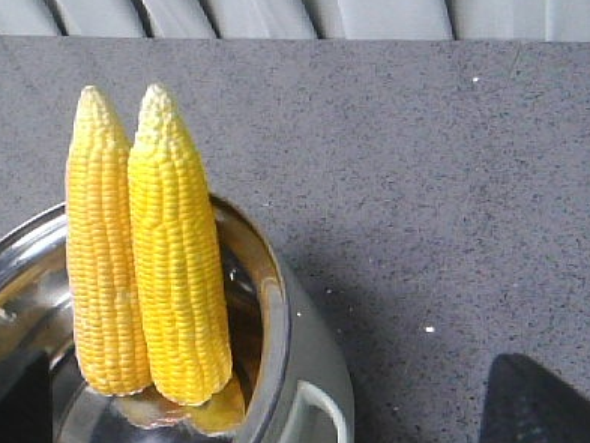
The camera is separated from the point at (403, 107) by 61.6 centimetres.
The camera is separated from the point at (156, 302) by 39.2 centimetres.
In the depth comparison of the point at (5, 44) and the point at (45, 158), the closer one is the point at (45, 158).
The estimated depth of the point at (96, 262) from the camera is 40.4 centimetres.
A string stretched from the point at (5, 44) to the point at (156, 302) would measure 63.4 centimetres.
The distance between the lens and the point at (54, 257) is 45.7 centimetres.
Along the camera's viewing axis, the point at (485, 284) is 48.8 centimetres out.
